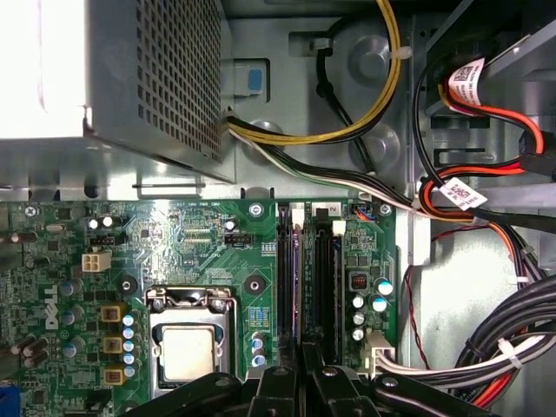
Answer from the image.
**Is the processor located at (x=187, y=352) set back farther from the camera than the metal power supply box located at (x=131, y=78)?**
Yes.

**Which is nearer to the camera, would you say: the spot at pixel (x=428, y=387) or the spot at pixel (x=393, y=367)?**
The spot at pixel (x=428, y=387).

**Tell me the distance from the viewpoint to the spot at pixel (x=160, y=59). Measure in cm.**
Around 8.8 centimetres.

**More than 40 centimetres between the camera and the spot at pixel (x=51, y=316)?**
No.

